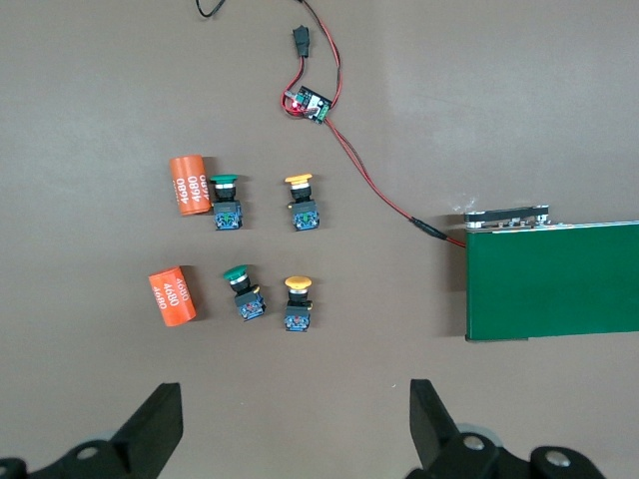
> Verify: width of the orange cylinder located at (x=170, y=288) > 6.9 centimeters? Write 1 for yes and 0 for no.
0
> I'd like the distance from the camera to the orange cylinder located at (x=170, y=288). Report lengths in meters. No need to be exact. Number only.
0.56
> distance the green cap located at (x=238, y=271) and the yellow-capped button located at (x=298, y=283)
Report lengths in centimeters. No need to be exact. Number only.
9
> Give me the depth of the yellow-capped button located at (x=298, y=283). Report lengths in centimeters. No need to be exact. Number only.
57
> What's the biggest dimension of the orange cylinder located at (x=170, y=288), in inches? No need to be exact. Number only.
3
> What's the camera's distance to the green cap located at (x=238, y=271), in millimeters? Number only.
571
